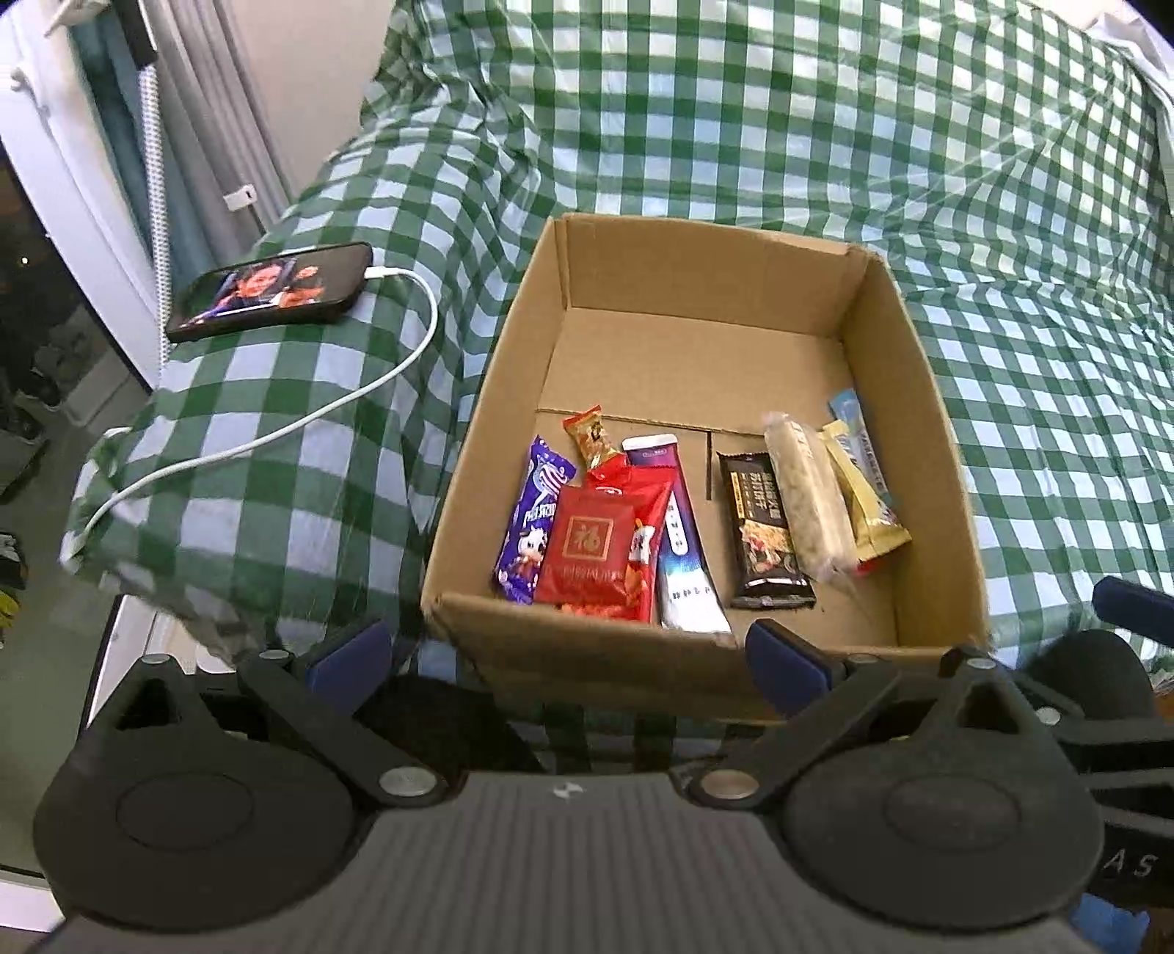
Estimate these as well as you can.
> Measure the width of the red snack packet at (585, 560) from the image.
4.9 centimetres wide.
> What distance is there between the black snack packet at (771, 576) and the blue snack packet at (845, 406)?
About 17.0 centimetres, straight-line.
